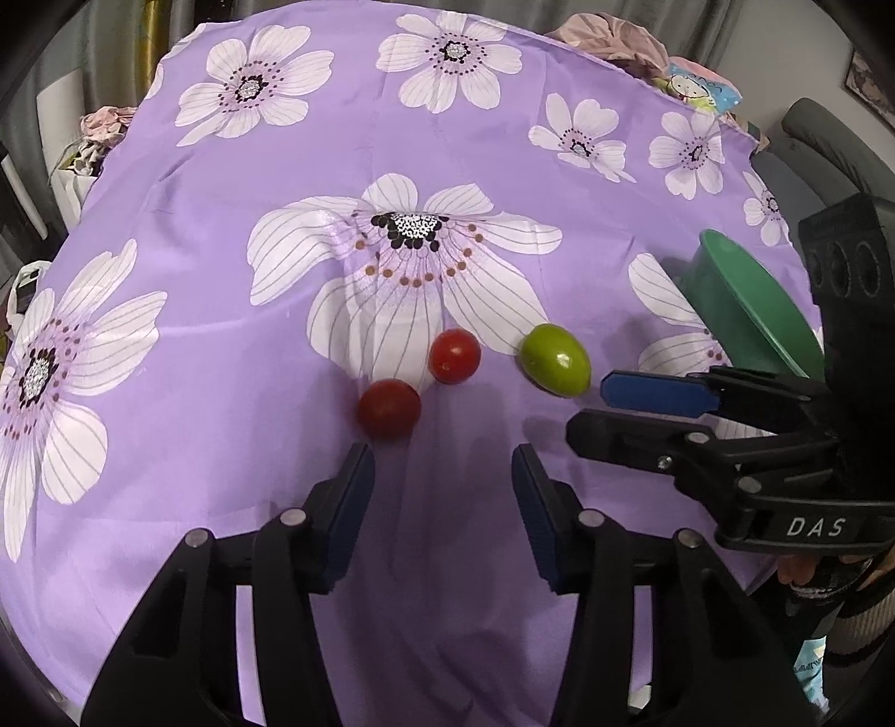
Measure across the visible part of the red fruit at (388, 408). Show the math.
Physical size ≈ 2.7 cm
Opposite edges: (388, 379), (388, 439)
Size in the image = 439 - 379 = 60 px
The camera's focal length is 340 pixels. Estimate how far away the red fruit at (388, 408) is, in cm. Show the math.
Distance from the camera = focal length * physical size / size in the image = 340 * 2.7 / 60 = 15.3 cm
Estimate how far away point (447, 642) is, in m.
0.106
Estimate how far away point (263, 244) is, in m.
0.184
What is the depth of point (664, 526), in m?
0.152
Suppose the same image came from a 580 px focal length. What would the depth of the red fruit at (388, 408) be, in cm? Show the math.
Distance from the camera = focal length * physical size / size in the image = 580 * 2.7 / 60 = 26.1 cm
